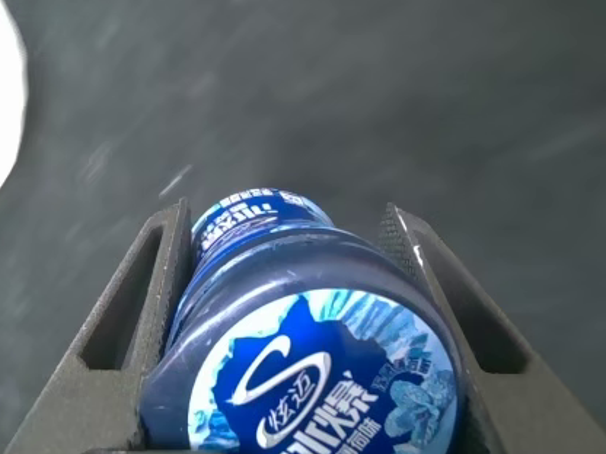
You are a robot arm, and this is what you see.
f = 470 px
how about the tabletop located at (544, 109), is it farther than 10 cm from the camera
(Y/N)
Y
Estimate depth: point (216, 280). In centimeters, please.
Somewhere near 7.6 cm.
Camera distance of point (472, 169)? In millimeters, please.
Around 178 mm.
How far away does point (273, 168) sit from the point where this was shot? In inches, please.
6.8 in or so.
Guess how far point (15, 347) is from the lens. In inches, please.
6.9 in, roughly.
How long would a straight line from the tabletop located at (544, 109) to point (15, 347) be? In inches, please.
It comes to 8.5 in.
